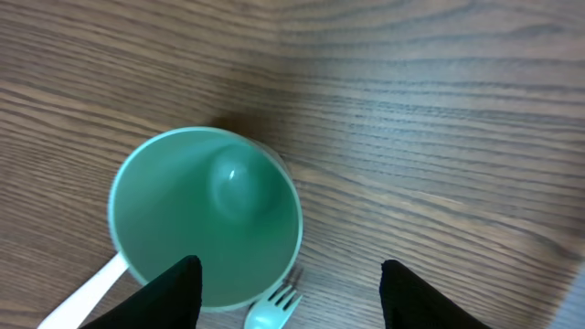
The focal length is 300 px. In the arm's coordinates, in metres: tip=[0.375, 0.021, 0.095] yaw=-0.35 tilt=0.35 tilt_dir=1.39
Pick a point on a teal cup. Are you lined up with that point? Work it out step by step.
Teal cup: at (206, 204)
Where the gripper would land: (294, 244)
Error right in the image ≈ -0.060 m
Error up in the image ≈ -0.001 m
Image right, in the arm's axes = (cos(yaw), sin(yaw)) = (cos(-0.35), sin(-0.35)) = (0.939, -0.343)
Image up, in the arm's axes = (-sin(yaw), cos(yaw)) = (0.343, 0.939)
Move = error right * image right + error up * image up = -0.060 * (0.939, -0.343) + (-0.001) * (0.343, 0.939) = (-0.057, 0.020) m
Goal = tip + move = (0.375, 0.021) + (-0.057, 0.020) = (0.318, 0.041) m
Length of the move = sqrt((-0.057)^2 + 0.020^2) = 0.060 m
Lined up (within 0.02 m)? 0.060 >= 0.02, so no
